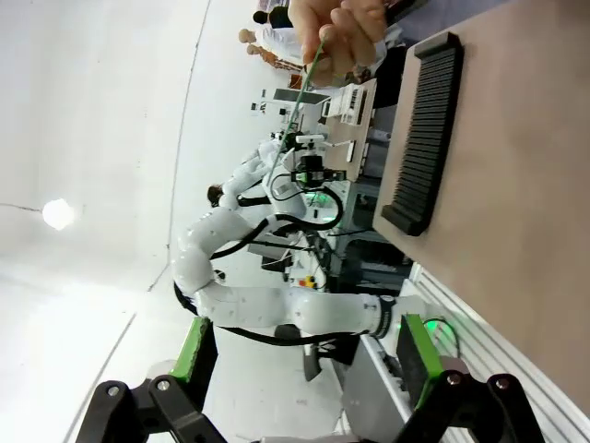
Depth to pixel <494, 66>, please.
Depth: 50.1 centimetres.
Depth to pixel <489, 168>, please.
Depth: 51.8 centimetres.
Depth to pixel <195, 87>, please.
Depth: 466.9 centimetres.
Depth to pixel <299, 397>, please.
Depth: 299.1 centimetres.
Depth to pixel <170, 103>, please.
Depth: 467.2 centimetres.
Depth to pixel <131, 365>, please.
Depth: 291.8 centimetres.
